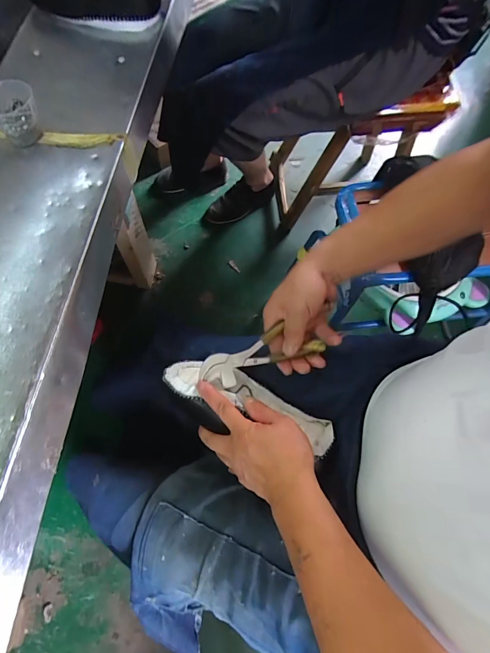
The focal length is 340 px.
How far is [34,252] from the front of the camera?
348mm

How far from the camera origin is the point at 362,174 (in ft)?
4.75

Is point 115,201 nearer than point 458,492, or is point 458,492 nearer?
point 458,492

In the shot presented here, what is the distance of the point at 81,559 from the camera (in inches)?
33.41

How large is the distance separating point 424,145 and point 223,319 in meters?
1.31

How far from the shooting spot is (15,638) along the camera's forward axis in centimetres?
77.0

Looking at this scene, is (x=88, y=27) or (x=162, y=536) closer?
(x=162, y=536)

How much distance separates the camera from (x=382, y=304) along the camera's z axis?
77.3cm

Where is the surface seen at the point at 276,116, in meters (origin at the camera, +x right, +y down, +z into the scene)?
(0.066, -0.492, 0.792)

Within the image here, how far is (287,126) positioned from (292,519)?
83.0 cm

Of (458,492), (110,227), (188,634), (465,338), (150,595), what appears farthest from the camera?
(188,634)

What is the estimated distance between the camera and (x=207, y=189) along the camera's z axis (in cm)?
135.4

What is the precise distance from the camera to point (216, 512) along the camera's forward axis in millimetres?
428

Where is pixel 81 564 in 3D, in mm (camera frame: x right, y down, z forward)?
(-431, 614, 844)

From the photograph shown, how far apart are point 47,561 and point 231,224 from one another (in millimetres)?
1179

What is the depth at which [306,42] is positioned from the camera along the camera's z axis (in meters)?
0.74

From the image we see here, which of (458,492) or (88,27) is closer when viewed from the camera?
(458,492)

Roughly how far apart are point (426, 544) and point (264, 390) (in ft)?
0.76

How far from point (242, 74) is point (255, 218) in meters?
0.54

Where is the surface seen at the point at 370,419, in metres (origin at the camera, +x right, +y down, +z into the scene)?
(0.131, 0.099, 0.390)

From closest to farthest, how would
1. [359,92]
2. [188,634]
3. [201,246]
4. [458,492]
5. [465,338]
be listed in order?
1. [458,492]
2. [465,338]
3. [188,634]
4. [359,92]
5. [201,246]

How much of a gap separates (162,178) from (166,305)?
0.59 m

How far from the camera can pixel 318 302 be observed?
42.2 cm
